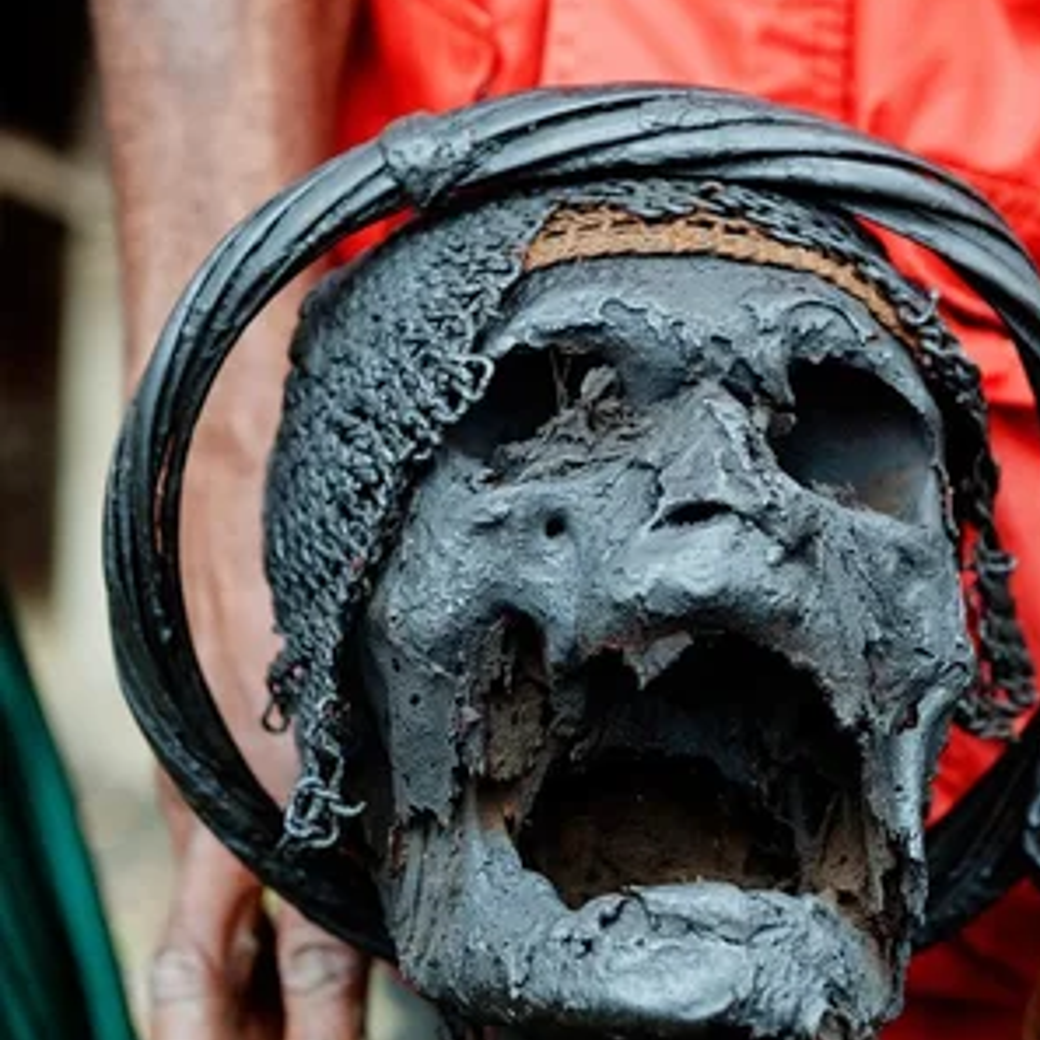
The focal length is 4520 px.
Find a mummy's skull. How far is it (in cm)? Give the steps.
Position in the image: (663, 653)
Edges: (621, 1031), (712, 253)
Apparent size = √((712 - 621)² + (1031 - 253)²) = 783 px
Real size ≈ 16.8 cm
Depth = focal length · real size / apparent size = 4520 · 16.8 / 783 = 97.0 cm
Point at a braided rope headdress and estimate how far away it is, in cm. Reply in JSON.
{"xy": [446, 369], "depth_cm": 98.0}
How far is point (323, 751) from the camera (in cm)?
100.8
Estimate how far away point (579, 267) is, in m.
0.989
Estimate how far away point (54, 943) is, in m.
1.347
